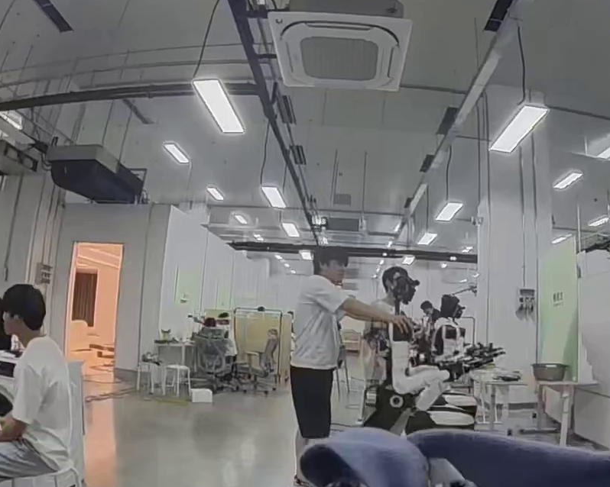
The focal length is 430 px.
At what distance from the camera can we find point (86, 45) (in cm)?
629.0

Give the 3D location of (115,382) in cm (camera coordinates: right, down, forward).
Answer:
(-329.1, 224.1, 675.4)

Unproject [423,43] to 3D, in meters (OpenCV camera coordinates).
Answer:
(1.629, -2.996, 5.851)

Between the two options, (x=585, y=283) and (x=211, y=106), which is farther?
(x=211, y=106)

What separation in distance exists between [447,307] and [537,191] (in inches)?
132.23

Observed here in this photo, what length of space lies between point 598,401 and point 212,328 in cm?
572.0

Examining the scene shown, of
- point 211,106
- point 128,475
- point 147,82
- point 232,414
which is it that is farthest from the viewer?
point 147,82

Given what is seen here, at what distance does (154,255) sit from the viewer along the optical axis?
289.93 inches

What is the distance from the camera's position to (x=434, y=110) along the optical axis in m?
7.434

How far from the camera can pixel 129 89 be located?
492.2 centimetres

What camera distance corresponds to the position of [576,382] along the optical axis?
331.5 centimetres

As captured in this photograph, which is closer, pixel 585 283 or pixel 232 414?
pixel 585 283

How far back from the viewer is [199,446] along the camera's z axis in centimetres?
385.1

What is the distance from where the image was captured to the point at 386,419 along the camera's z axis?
2.599 metres

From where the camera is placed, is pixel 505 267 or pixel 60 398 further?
pixel 505 267

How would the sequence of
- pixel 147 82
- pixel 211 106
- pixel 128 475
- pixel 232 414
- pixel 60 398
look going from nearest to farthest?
pixel 60 398 → pixel 128 475 → pixel 211 106 → pixel 232 414 → pixel 147 82

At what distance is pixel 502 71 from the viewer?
6141 mm

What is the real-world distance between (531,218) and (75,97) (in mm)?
6780

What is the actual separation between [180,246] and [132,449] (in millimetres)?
4663

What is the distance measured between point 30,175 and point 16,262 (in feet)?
5.106

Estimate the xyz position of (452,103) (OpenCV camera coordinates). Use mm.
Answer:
(2537, -2551, 7181)

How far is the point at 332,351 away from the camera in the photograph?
2.753 m

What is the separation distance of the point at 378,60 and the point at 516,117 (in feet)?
6.054
